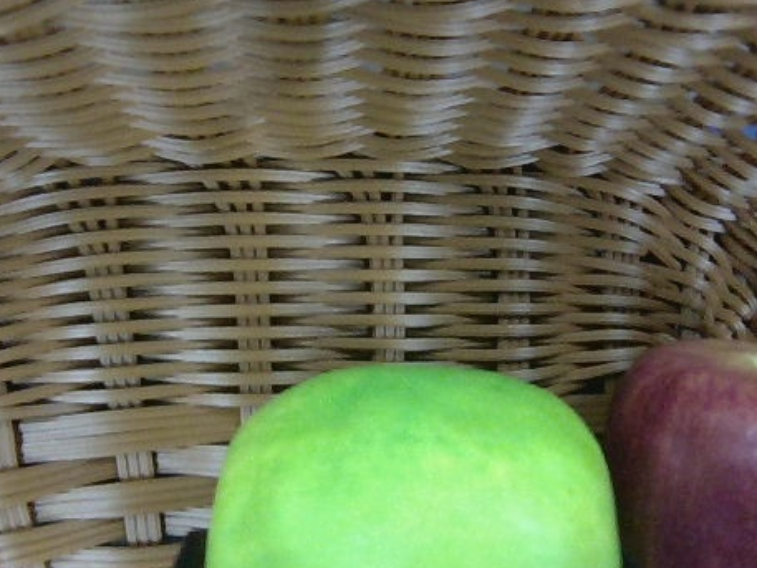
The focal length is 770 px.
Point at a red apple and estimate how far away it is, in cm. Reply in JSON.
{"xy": [736, 436], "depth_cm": 15.2}
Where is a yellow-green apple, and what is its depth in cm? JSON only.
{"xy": [416, 514], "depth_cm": 13.0}
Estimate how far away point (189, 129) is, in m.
0.17
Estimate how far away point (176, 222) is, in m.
0.19
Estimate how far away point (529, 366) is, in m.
0.20
